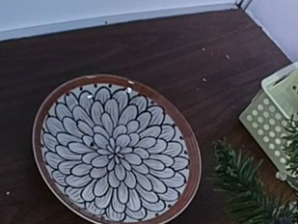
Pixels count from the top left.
**What distance is the flower-patterned plate at x=117, y=150 from the camera at?**
Its depth is about 38.8 centimeters.

**Determine whether the flower-patterned plate at x=117, y=150 is narrower than 9 centimeters. (yes/no)**
no

